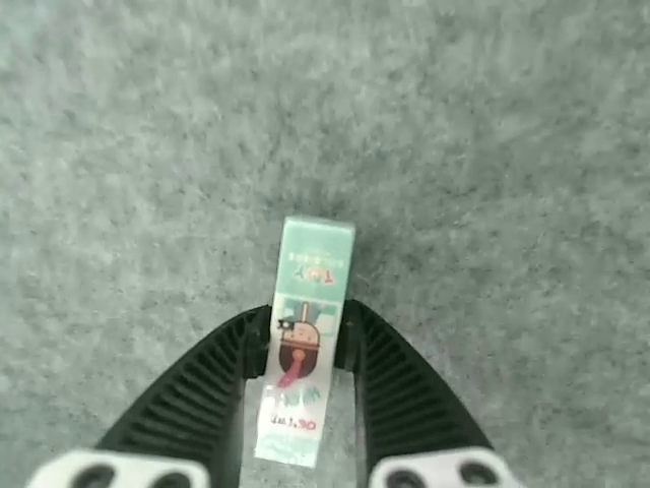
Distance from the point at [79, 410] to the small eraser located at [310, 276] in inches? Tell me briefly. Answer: Straight line: 4.0 inches.
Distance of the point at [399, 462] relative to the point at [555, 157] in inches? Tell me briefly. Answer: roughly 3.7 inches
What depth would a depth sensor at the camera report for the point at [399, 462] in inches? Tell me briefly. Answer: Looks like 3.1 inches.
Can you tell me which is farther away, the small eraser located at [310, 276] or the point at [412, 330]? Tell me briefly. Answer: It's the point at [412, 330].
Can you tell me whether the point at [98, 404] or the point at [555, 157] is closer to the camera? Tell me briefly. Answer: The point at [555, 157], by the look of it.
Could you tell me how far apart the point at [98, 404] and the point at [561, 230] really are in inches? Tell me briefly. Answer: My estimate is 6.3 inches.
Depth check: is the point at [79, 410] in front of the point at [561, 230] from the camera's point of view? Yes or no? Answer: No
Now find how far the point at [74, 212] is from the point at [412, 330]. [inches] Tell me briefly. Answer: Close to 4.3 inches.
